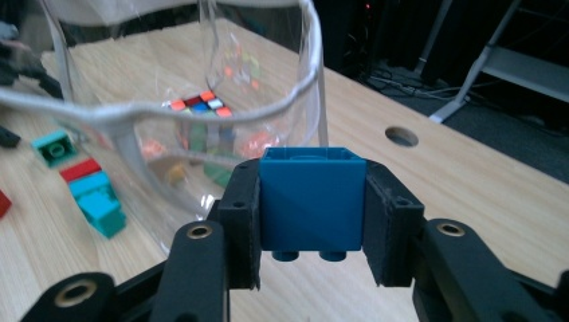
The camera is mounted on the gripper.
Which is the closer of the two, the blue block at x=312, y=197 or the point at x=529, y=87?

The blue block at x=312, y=197

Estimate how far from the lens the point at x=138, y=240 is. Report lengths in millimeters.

Approximately 269 mm

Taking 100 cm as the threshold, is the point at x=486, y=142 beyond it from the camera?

Yes

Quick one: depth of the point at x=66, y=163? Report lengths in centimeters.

Approximately 32.9 cm

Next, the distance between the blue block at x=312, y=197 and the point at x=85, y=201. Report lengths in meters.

Approximately 0.254 m

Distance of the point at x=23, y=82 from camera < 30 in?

Yes

